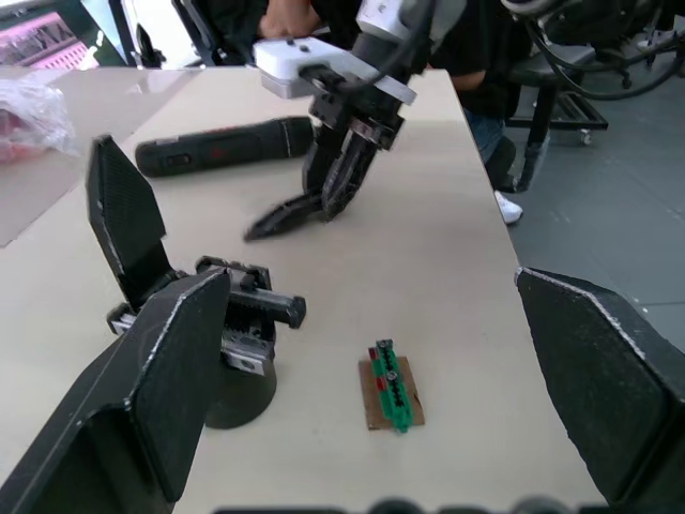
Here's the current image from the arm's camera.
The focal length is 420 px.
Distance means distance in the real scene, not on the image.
Q: From the point at (633, 443), how far is the point at (228, 237)? Round it.
A: That's roughly 0.29 m.
Q: Farther one, the point at (160, 482) or the point at (423, 393)?
A: Probably the point at (423, 393).
Q: Determine whether the point at (228, 237) is positioned at a distance of less than 0.41 m from the camera. (Y/N)
A: Y.
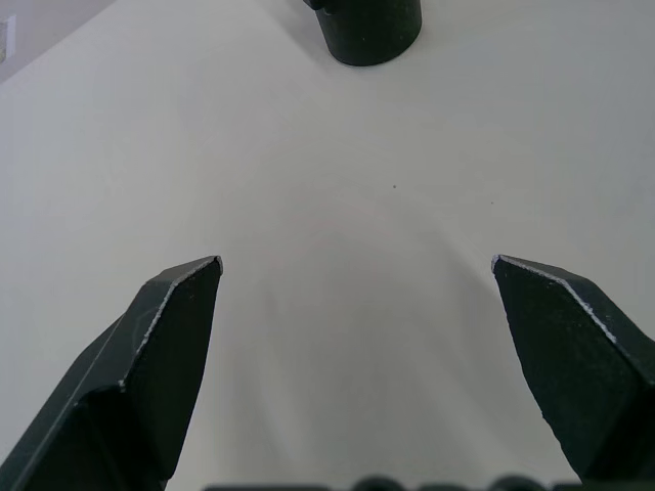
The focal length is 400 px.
Q: From the point at (512, 300), how far is the point at (564, 307)? Round it.
A: That's roughly 0.02 m.
Q: Farther one, the point at (512, 300) or the point at (564, 307)?
A: Probably the point at (512, 300).
Q: Determine whether the point at (190, 360) is positioned at a distance of less than 0.04 m from the camera. (Y/N)
A: N.
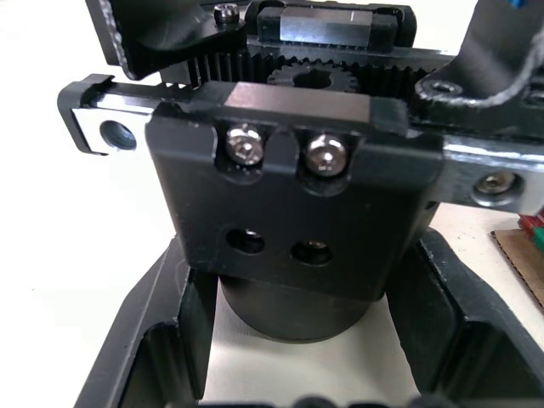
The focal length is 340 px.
Q: From the point at (232, 13), how far is the point at (400, 15)? Round it.
A: That's roughly 0.03 m.
Q: Farther one, the point at (232, 13) or the point at (347, 348)?
A: Probably the point at (347, 348).
Q: Determine whether the point at (373, 86) is positioned at a distance of less than 0.14 m from the camera. (Y/N)
A: Y.
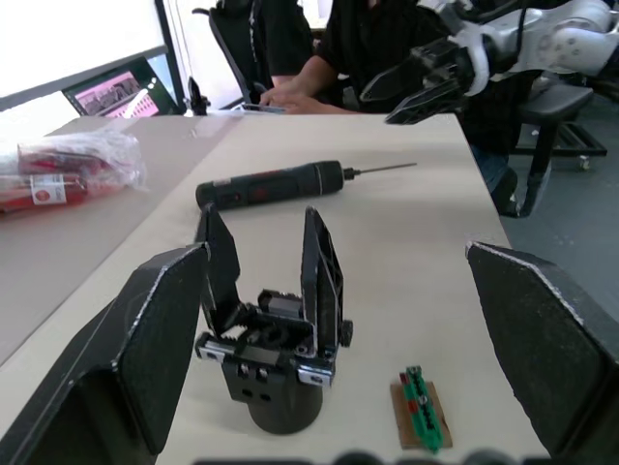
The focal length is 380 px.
Q: From the point at (551, 62), how far is the point at (456, 159)? Round it.
A: That's roughly 0.16 m.
Q: Farther one, the point at (337, 414) or the point at (136, 283)?
A: Probably the point at (337, 414).
Q: Determine whether the point at (456, 159) is positioned at a distance of less than 0.8 m from the camera. (Y/N)
A: Y.
